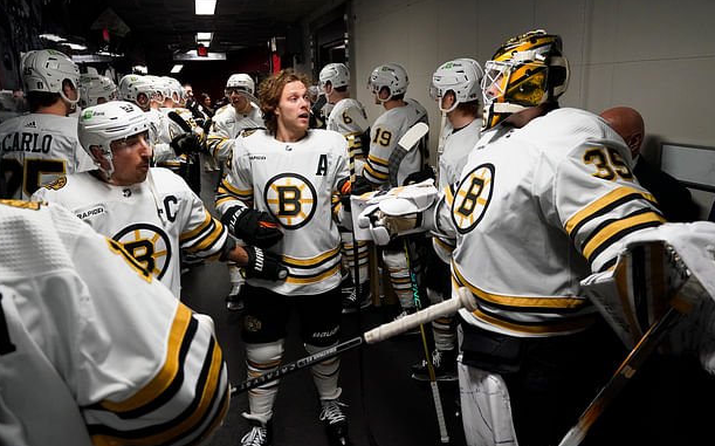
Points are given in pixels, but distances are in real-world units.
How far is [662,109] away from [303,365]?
2295mm

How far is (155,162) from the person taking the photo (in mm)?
4359

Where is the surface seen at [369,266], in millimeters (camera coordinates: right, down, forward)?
(100, 370, 4073)

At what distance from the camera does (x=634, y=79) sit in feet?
8.55

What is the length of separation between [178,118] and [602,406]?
4.51m

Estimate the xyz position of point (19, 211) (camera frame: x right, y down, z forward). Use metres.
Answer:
(-0.48, -0.02, 0.67)

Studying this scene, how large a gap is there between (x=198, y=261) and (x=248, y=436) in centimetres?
311

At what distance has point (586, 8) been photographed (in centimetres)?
292

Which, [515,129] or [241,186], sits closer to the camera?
[515,129]

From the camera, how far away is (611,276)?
1054 millimetres

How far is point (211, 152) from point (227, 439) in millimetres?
3083

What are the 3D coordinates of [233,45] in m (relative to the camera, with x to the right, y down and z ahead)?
(-4.40, -6.30, 16.82)

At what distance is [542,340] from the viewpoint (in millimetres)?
1457

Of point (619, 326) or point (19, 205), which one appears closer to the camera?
point (19, 205)

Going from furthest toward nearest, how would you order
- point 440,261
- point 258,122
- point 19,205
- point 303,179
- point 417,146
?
point 258,122
point 417,146
point 440,261
point 303,179
point 19,205

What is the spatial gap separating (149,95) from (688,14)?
4.68m

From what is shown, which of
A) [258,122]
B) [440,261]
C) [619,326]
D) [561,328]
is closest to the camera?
[619,326]

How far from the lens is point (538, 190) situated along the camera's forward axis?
130 centimetres

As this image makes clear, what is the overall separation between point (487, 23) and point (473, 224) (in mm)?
3131

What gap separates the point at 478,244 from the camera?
1491mm

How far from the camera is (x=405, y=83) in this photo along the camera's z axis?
420cm

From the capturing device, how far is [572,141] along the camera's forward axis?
4.14ft

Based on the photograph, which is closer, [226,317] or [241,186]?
[241,186]
